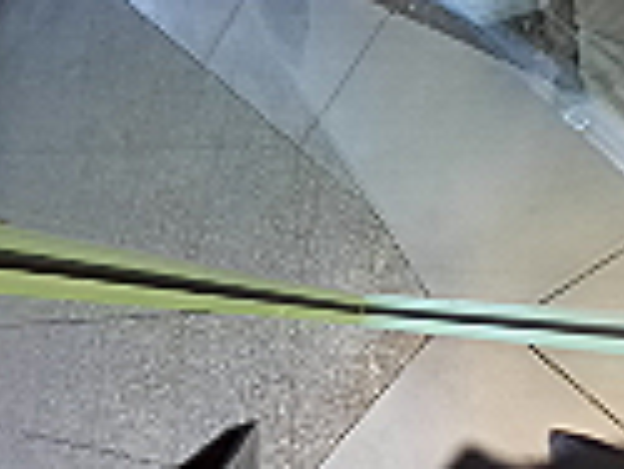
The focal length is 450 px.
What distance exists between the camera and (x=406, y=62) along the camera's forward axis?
1171 millimetres

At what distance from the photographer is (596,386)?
0.843m

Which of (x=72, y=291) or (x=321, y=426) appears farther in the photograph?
(x=321, y=426)

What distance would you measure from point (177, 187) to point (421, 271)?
2.985ft

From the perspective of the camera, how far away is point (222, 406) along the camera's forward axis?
1.432 m

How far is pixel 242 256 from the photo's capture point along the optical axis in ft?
4.409

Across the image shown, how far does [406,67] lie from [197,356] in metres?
1.092

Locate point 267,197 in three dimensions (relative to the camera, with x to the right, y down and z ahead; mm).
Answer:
(-131, -111, 1357)

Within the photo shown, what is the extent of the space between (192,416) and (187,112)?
1.022 meters

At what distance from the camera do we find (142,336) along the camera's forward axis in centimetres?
164.5

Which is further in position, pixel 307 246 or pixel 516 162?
pixel 307 246

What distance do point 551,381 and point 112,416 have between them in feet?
4.745

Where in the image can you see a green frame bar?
(152, 286)

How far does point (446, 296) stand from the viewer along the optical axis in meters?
0.994

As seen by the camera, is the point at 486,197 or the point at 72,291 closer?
the point at 72,291

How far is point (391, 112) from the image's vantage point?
1.170 m

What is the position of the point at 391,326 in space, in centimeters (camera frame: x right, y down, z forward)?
(17.8, 20.6, 99.6)

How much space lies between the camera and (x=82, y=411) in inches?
67.70
